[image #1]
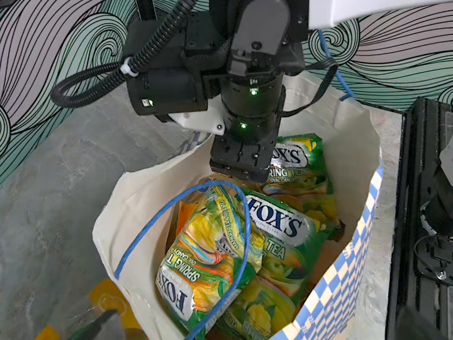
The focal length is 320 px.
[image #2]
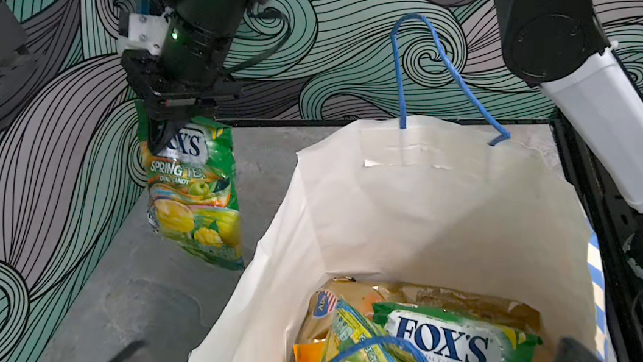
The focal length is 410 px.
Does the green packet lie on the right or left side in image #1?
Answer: right
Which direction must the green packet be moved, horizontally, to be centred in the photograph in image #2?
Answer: right
